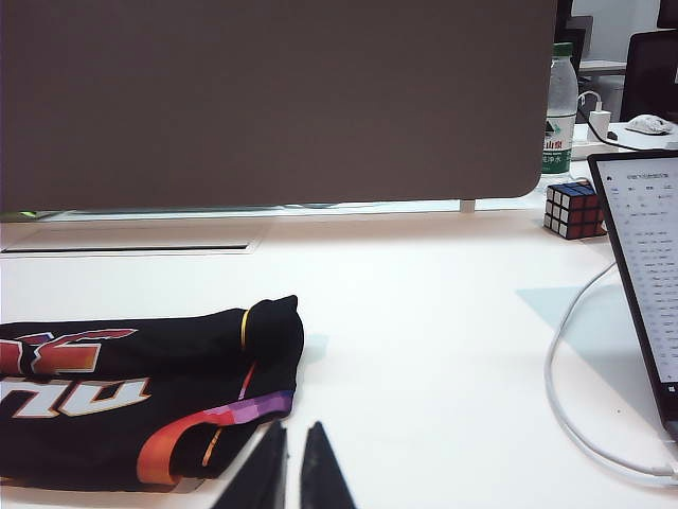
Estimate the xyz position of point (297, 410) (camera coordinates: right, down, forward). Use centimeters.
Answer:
(-3.6, 11.7, 35.8)

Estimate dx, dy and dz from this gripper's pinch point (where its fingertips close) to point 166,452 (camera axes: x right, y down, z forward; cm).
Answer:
(-9.8, 8.2, 19.5)

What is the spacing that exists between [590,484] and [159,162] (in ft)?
2.269

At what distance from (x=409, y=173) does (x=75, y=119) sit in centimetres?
51.1

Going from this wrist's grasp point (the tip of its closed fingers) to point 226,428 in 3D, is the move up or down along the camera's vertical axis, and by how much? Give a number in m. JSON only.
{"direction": "down", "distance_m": 0.082}

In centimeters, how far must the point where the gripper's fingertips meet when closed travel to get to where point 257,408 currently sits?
26.6

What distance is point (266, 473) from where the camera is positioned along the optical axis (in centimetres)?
8.1

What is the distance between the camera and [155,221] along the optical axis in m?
0.783

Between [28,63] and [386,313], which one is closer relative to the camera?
[386,313]

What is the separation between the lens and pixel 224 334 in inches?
15.36

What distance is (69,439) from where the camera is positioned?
0.331m

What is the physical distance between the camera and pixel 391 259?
59.4cm

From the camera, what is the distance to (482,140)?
687mm

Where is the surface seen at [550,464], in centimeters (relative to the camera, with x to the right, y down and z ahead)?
(12.7, 13.2, 30.1)

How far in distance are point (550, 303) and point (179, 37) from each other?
585mm

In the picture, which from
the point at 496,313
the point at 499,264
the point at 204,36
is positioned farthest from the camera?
the point at 204,36

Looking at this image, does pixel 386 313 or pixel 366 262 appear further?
pixel 366 262

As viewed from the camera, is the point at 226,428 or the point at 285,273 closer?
the point at 226,428

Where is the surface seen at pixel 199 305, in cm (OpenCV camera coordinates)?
(-15.5, 5.6, 51.4)

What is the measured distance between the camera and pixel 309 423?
1.134 feet

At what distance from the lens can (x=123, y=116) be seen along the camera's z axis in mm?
724

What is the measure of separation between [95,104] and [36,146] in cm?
13.3

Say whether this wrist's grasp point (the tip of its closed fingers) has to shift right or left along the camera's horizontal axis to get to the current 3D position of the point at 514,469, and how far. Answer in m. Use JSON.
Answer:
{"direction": "right", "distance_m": 0.113}

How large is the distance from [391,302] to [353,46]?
366mm

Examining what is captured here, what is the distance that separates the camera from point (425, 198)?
730mm

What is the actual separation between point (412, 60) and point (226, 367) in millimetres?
476

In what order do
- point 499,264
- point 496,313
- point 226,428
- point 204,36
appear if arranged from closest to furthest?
1. point 226,428
2. point 496,313
3. point 499,264
4. point 204,36
